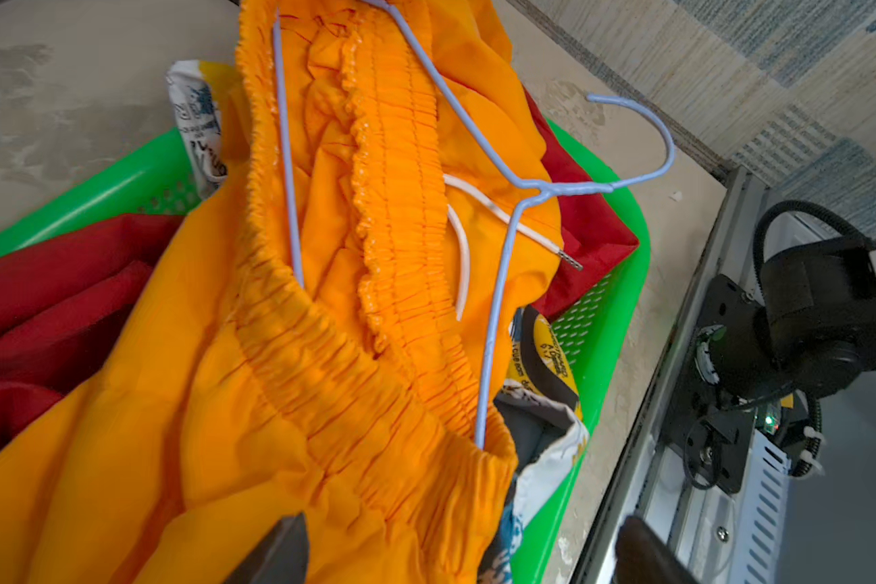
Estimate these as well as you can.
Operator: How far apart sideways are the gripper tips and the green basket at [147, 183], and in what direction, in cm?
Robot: 16.4 cm to the left to line up with the green basket at [147, 183].
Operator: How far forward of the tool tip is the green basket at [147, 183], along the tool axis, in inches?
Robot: Looks like 6.3 in.
